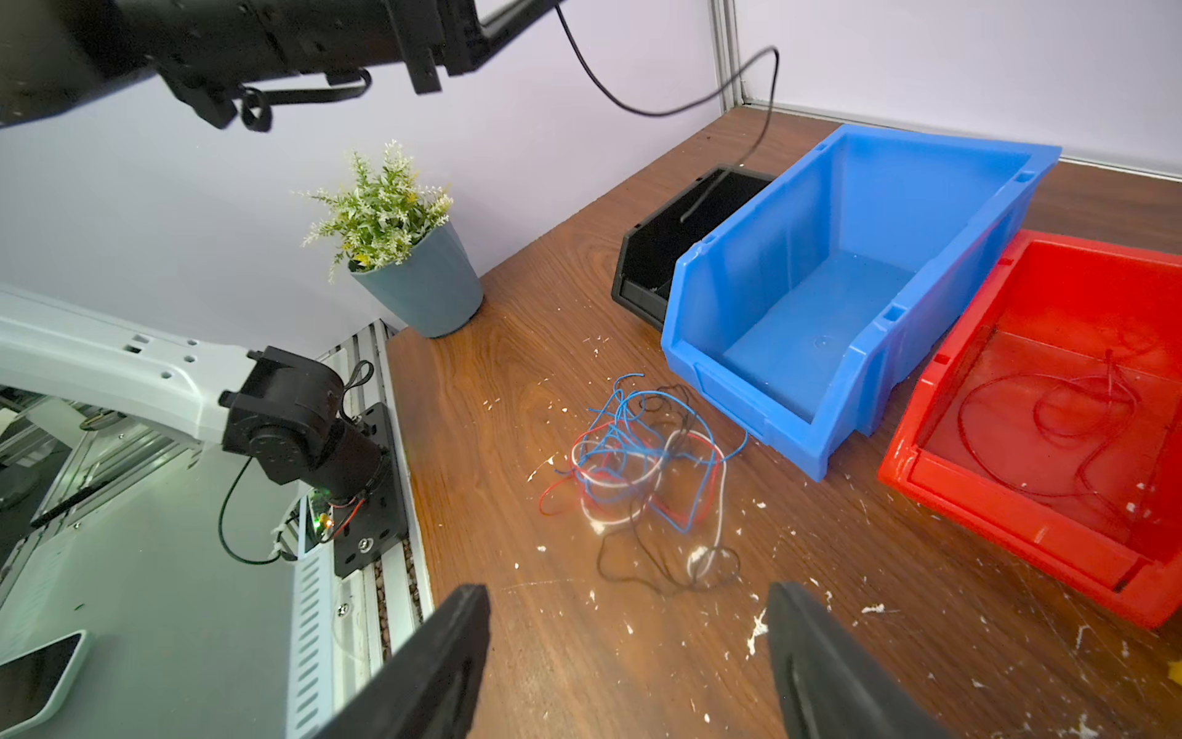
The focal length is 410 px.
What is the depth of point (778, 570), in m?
0.27
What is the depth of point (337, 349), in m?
0.66
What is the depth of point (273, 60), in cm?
20.7
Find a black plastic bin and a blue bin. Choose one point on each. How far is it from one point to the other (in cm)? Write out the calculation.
Black plastic bin: pixel (662, 237), depth ≈ 46.8 cm
Blue bin: pixel (819, 294), depth ≈ 41.3 cm
Difference across the image ≈ 16.3 cm
Depth difference = 46.8 - 41.3 = 5.5 cm
Straight-line distance = √(difference across the image² + depth difference²) = √(16.3² + 5.5²) = 17.2 cm
